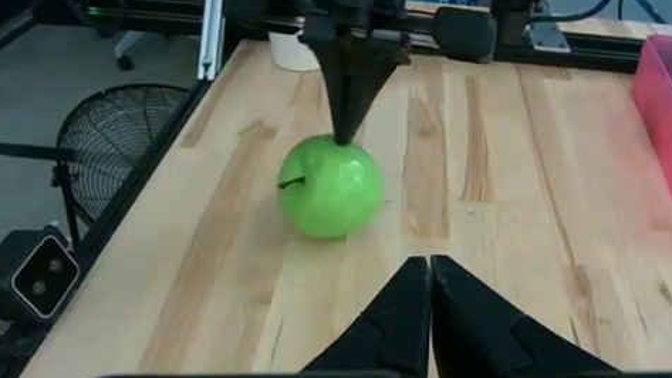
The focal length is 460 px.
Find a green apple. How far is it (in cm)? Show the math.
Position in the image: (328, 179)
Opposite edges: (277, 186), (381, 186)
Span in pixels = 381 - 277 = 104 px
True span ≈ 7.8 cm
Distance from the camera = focal length × true span / span in pixels = 460 × 7.8 / 104 = 34.5 cm
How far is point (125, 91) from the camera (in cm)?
98.9
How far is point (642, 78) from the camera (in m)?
0.557
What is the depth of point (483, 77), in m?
0.598
